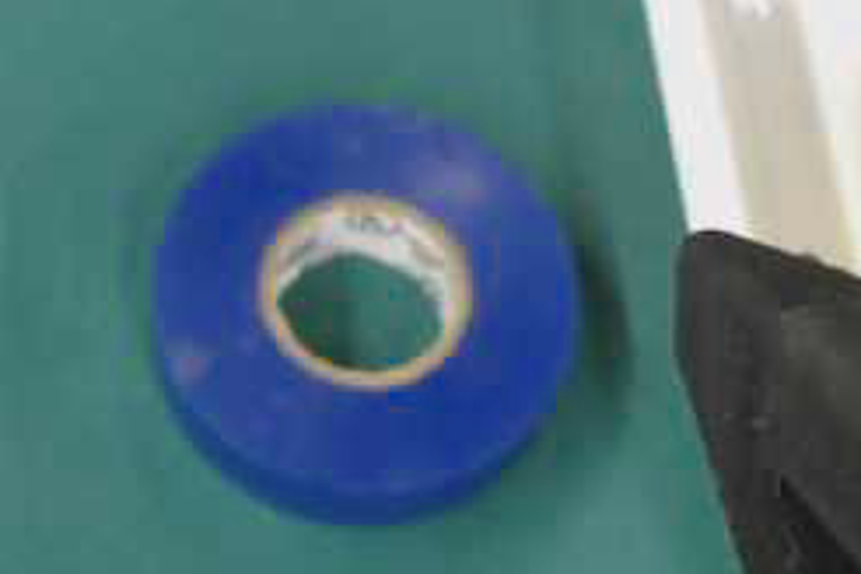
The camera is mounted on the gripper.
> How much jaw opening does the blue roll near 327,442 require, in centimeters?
Just about 7.4 cm.
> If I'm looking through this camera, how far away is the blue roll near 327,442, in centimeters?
That's 37.8 cm.
